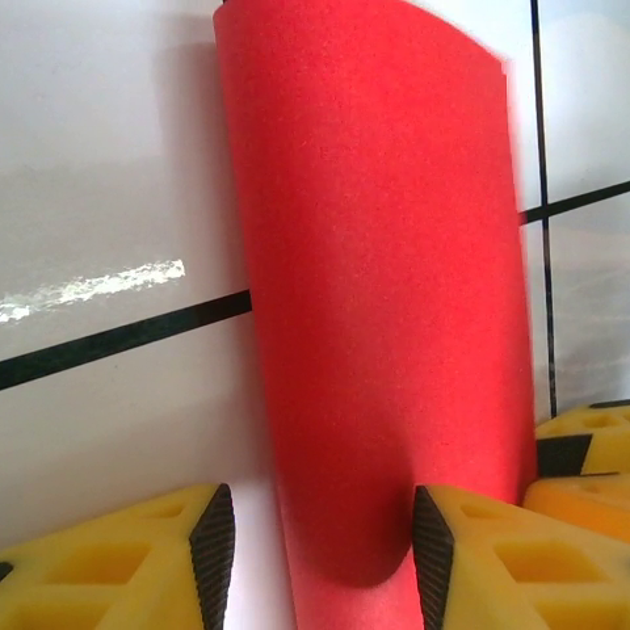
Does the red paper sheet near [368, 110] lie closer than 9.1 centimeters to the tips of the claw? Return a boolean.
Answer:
true
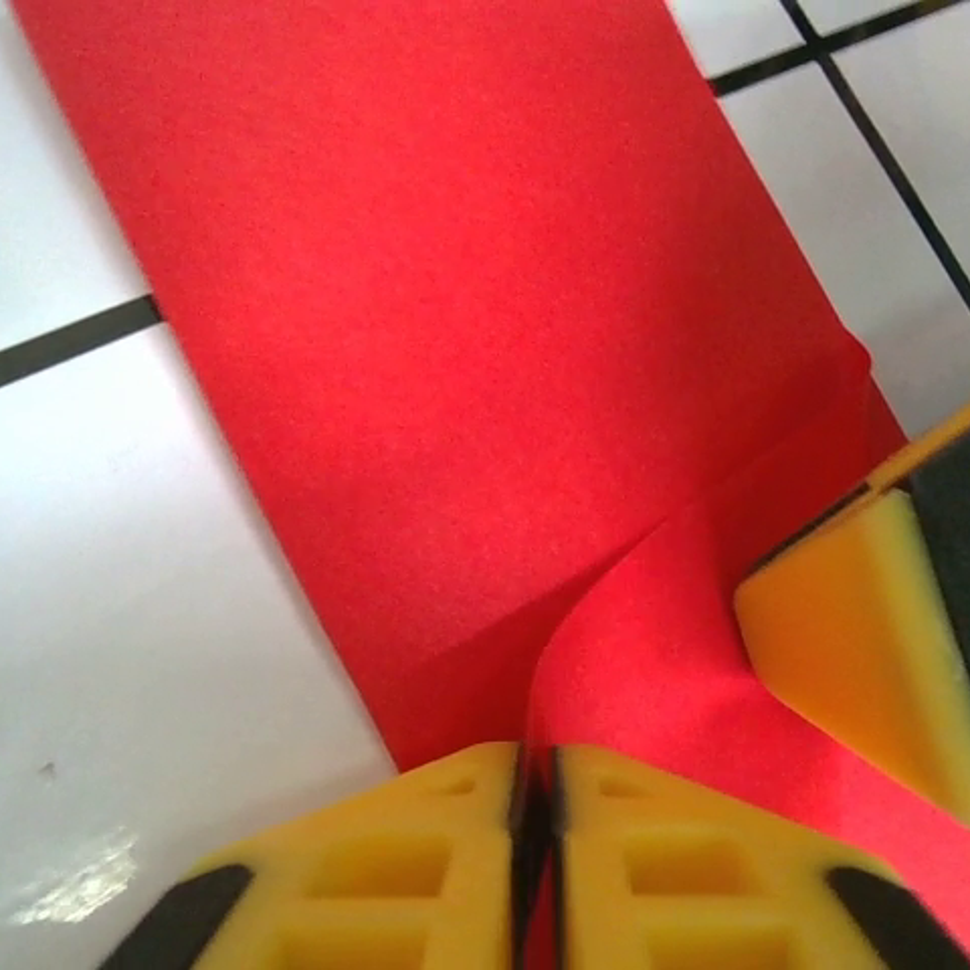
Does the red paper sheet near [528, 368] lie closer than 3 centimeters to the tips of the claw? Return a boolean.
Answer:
false
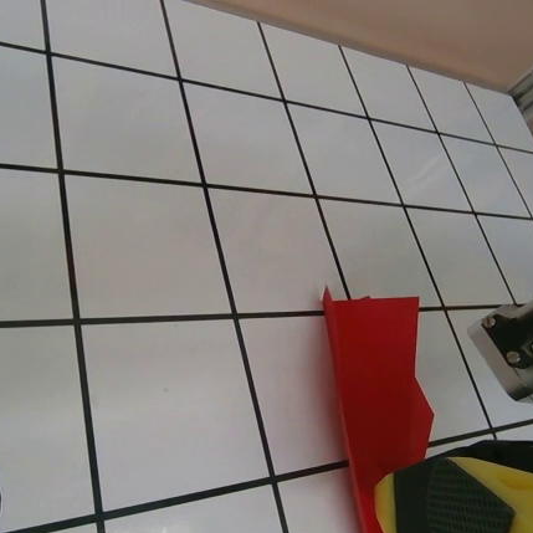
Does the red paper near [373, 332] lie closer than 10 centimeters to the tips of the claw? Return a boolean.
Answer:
false
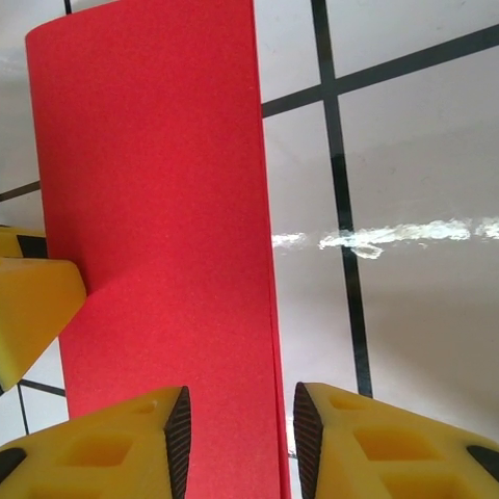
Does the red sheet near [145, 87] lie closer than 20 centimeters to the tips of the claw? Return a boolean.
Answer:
true
